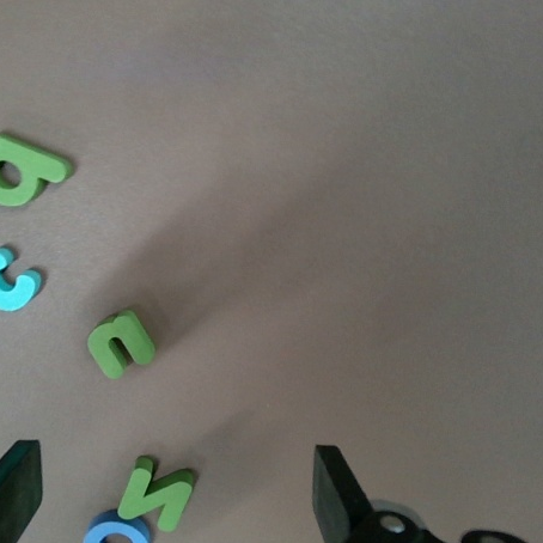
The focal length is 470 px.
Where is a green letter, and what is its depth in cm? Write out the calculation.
Pixel: (170, 493)
Edges: (127, 485), (186, 503)
Apparent size = sqrt((186 - 127)^2 + (503 - 485)^2) = 62 px
Actual size: about 2.9 cm
Distance from the camera = focal length * actual size / apparent size = 470 * 2.9 / 62 = 22.0 cm
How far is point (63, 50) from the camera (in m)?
0.170
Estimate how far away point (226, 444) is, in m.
0.220
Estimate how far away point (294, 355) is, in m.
0.206
